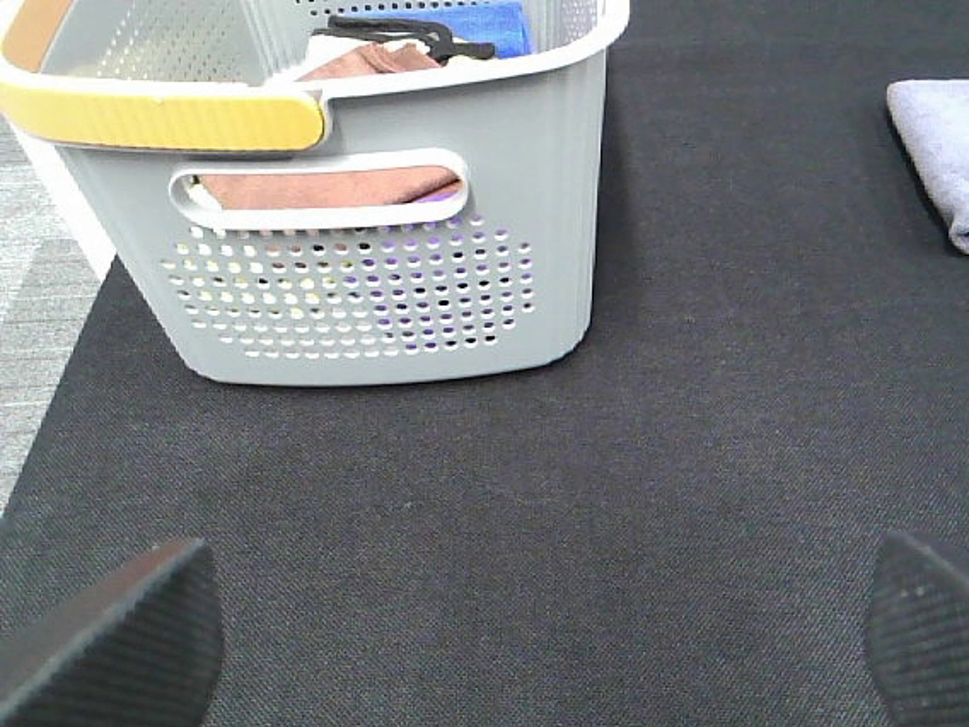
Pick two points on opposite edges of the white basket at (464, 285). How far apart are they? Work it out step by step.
Actual span ≈ 20.9 cm
Edge pixels: (84, 192), (596, 192)
Span in pixels = 596 − 84 = 512 px
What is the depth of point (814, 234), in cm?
51.1
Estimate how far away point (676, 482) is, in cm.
40.4
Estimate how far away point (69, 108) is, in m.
0.301
